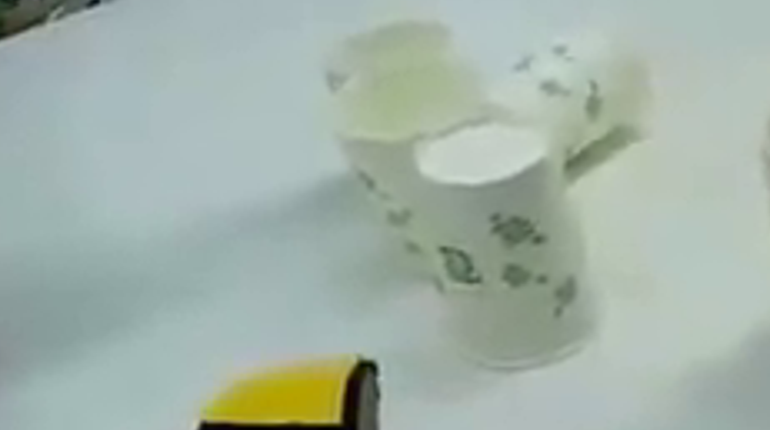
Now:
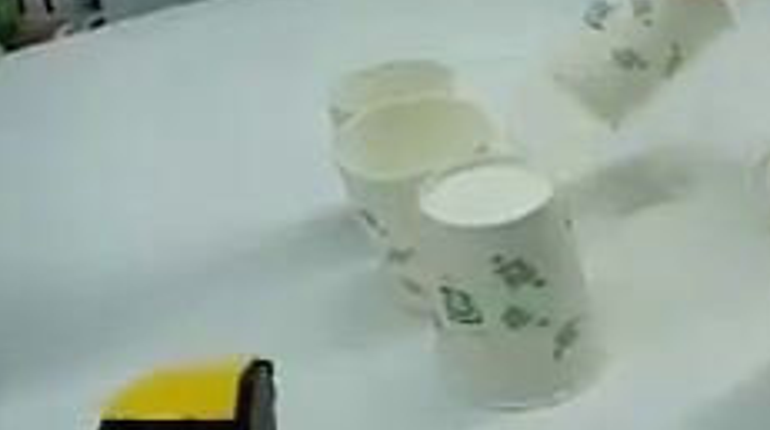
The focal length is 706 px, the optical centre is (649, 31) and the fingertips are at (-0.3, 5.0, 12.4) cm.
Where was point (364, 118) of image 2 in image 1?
[362, 82]
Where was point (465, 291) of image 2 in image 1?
[464, 251]
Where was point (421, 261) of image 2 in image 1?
[420, 222]
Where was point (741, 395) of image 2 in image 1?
[742, 346]
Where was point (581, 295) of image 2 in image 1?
[579, 249]
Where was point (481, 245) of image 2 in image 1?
[479, 203]
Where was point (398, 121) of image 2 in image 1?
[395, 83]
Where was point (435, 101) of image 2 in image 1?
[432, 62]
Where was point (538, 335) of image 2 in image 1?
[537, 292]
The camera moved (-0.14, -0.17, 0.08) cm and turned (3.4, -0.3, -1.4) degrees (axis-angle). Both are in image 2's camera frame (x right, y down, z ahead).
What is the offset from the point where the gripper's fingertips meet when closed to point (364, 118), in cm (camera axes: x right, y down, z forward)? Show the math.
In image 1: (362, 82)
Lens distortion: too large to triangulate
Depth ≈ 30.9 cm
Right of the camera ≈ -13.3 cm
Down from the camera ≈ 4.1 cm
From the fingertips = (right, down, depth) − fingertips = (-13.3, 4.1, 30.9) − (-0.3, 5.0, 12.4) = (-13.0, -0.9, 18.5) cm
Would the fingertips close on that exact spot? no
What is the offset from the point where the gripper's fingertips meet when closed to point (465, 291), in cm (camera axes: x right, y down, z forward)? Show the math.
In image 1: (464, 251)
Lens distortion: too large to triangulate
Depth ≈ 23.4 cm
Right of the camera ≈ -6.6 cm
Down from the camera ≈ 9.3 cm
From the fingertips = (right, down, depth) − fingertips = (-6.6, 9.3, 23.4) − (-0.3, 5.0, 12.4) = (-6.3, 4.3, 11.0) cm
Would the fingertips close on that exact spot? no
